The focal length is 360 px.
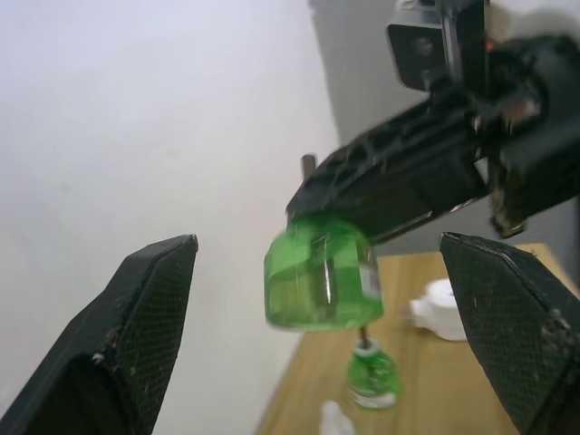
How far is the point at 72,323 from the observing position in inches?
2.49

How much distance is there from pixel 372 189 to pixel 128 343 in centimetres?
8.1

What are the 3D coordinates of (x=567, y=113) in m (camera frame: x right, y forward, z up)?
(0.077, 0.096, 0.028)

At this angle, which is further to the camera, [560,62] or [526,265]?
[560,62]

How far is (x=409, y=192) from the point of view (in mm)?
113

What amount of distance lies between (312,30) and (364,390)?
0.59 meters

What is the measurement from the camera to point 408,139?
0.11 metres

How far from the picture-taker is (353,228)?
0.384 ft

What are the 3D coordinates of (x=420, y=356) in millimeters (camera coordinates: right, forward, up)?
(130, 342, -138)

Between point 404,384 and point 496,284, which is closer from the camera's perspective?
point 496,284

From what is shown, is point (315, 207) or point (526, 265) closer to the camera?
point (526, 265)

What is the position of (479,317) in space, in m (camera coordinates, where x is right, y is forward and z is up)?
(0.044, 0.081, -0.024)

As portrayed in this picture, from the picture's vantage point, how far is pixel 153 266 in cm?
7.4

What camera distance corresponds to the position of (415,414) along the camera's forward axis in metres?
0.28

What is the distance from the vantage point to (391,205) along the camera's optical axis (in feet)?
0.38

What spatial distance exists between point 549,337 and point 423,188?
6.1 cm

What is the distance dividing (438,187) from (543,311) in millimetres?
58

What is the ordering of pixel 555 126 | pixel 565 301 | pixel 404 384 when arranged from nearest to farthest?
pixel 565 301 → pixel 555 126 → pixel 404 384

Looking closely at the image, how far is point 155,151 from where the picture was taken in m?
0.25

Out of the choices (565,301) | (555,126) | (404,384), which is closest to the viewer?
(565,301)

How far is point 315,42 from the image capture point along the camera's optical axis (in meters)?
0.65
